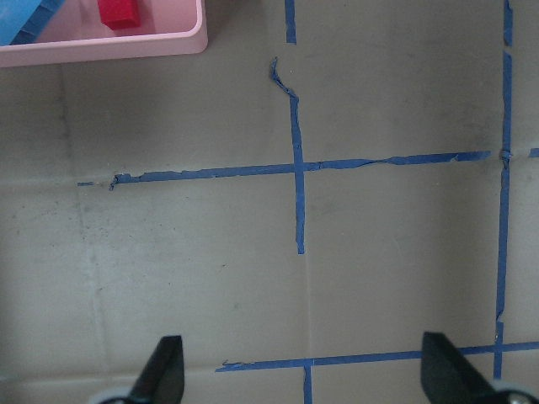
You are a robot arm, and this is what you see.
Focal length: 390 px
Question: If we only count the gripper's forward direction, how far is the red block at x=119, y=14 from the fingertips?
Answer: 251 mm

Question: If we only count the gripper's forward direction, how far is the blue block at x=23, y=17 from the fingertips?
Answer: 244 mm

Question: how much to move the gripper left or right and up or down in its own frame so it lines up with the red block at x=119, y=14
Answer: left by 163 mm, up by 217 mm

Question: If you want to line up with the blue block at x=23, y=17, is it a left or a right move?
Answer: left

